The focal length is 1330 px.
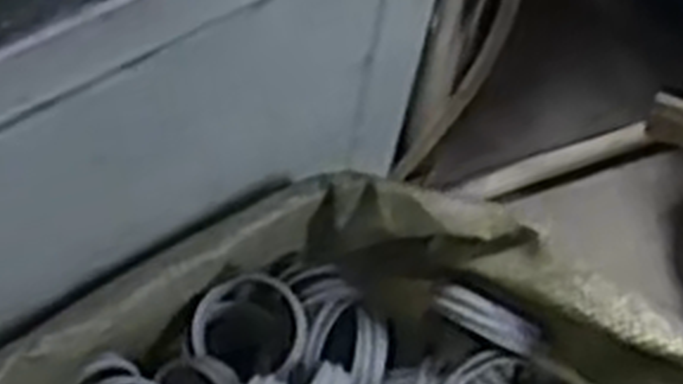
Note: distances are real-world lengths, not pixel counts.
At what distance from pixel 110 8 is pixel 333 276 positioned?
0.26 m

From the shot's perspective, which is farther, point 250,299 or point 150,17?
point 250,299

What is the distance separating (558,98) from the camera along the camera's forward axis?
1242 mm

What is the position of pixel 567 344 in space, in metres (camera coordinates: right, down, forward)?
(0.106, 0.072, 0.655)

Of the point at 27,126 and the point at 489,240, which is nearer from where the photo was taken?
the point at 27,126

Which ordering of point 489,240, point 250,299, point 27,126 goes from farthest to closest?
point 250,299, point 489,240, point 27,126

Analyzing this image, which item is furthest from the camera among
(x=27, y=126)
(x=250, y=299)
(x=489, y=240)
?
(x=250, y=299)

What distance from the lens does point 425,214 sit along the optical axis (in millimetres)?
662

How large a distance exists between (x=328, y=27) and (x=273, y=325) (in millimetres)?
187

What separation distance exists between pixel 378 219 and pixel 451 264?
0.141 ft

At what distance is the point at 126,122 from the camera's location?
56.4cm

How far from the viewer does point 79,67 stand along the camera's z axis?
1.720ft

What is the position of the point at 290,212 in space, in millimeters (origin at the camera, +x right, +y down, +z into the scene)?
(-26, 10, 670)

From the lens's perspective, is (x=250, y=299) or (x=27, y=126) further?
(x=250, y=299)

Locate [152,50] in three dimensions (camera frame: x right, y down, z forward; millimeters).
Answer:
(-78, -58, 544)

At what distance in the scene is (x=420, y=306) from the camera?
733 millimetres

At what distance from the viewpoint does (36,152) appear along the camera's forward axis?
538mm

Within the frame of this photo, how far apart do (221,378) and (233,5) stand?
0.21 metres

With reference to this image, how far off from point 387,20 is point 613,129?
23.86 inches

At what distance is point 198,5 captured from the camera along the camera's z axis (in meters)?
0.55

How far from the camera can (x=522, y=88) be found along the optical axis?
4.099ft

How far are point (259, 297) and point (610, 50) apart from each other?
618mm

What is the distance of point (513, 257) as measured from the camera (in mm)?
655
